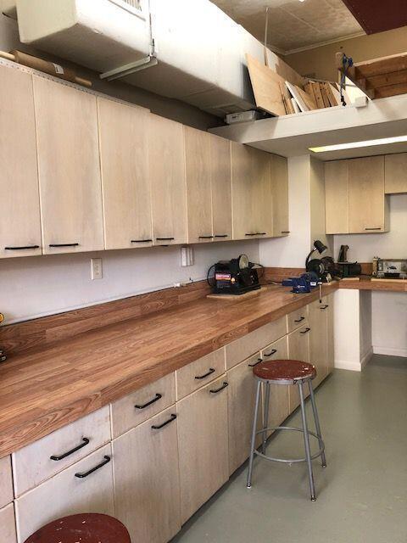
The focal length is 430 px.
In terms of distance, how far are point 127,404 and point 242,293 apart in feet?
6.53

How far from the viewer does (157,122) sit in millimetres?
2525

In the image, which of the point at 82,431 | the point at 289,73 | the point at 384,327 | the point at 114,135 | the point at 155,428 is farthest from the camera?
the point at 384,327

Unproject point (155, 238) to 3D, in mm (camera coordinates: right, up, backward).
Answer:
(-279, 190, -2527)

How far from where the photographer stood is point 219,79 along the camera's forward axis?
286cm

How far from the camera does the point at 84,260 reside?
8.09ft

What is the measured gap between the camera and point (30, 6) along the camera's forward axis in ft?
6.31

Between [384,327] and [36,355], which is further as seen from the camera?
[384,327]

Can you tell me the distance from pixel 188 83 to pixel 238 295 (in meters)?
1.59

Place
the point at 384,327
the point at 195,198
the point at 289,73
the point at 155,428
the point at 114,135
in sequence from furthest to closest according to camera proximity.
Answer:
the point at 384,327 → the point at 289,73 → the point at 195,198 → the point at 114,135 → the point at 155,428

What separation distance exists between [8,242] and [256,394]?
1512mm

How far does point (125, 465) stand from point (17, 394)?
0.49m

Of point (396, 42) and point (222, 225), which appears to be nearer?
point (222, 225)

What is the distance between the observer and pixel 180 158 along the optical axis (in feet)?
9.00

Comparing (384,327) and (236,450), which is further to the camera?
(384,327)

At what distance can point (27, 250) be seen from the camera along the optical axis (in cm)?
179

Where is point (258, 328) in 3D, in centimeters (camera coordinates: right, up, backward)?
(34, -35, -268)

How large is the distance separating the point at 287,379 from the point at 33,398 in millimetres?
1333

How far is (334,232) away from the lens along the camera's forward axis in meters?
4.61

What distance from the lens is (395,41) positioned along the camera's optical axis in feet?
13.2

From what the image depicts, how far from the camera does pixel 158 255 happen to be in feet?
10.1

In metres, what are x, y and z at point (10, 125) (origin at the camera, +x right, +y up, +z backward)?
(-0.76, 0.58, -1.72)

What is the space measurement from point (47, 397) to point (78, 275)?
1.07 metres
